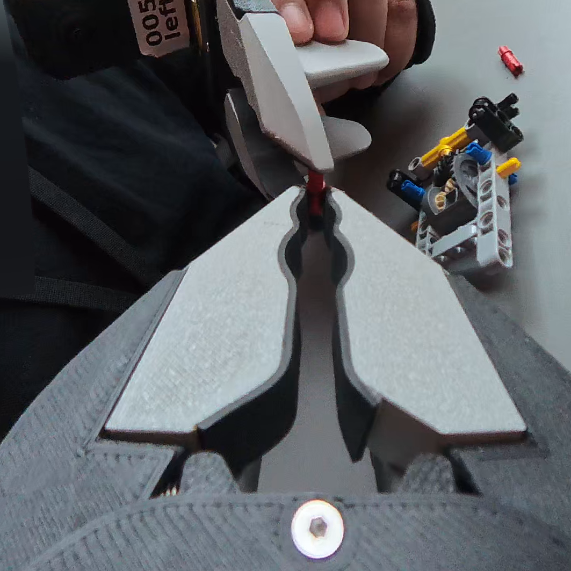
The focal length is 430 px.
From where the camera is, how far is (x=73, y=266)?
11.18 inches

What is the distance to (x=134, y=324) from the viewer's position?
0.282ft

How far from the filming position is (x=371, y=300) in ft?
0.29

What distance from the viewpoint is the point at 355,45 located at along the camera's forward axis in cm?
16.0

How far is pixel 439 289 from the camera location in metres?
0.09

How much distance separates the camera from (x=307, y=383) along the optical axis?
209 mm

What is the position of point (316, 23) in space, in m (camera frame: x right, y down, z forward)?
(0.013, -0.104, 0.158)

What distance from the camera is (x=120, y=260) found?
29.3 cm

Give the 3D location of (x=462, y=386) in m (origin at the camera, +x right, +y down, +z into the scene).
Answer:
(0.029, 0.016, 0.072)

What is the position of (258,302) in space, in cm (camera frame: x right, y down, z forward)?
(-0.5, 0.2, 8.9)

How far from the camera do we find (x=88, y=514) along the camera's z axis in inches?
2.39

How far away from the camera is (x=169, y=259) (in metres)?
0.32
